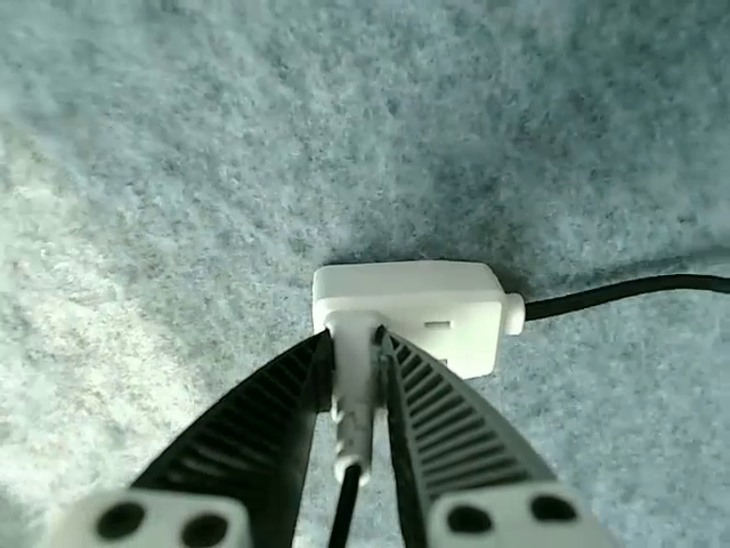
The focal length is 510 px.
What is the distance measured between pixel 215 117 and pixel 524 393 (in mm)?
115

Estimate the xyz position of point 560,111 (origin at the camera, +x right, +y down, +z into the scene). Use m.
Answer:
(0.044, -0.037, 0.117)

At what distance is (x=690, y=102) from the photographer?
0.396ft

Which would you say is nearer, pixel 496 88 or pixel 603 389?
pixel 496 88

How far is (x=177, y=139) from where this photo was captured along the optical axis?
110 mm

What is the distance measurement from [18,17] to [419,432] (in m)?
0.108

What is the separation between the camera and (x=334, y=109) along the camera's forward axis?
0.363ft

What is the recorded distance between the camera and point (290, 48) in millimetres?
104

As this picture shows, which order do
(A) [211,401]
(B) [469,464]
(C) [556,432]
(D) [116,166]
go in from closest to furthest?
(B) [469,464] < (D) [116,166] < (A) [211,401] < (C) [556,432]

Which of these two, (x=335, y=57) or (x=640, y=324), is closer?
(x=335, y=57)

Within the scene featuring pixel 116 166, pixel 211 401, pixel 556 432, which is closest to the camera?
pixel 116 166

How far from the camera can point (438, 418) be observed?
0.322 ft

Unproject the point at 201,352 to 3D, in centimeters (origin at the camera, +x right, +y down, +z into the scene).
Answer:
(-4.3, 2.0, 13.4)

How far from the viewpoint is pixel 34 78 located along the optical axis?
10.1cm

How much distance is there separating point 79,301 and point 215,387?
40 millimetres

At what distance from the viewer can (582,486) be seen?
17.8 cm

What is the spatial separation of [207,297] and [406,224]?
0.052 m

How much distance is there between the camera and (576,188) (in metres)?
0.127

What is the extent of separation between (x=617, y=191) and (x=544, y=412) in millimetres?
71

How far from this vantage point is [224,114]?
0.356ft

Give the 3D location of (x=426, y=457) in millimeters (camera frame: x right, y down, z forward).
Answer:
(11, 32, 91)

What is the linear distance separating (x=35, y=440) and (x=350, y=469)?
0.091m

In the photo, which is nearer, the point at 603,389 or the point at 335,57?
the point at 335,57
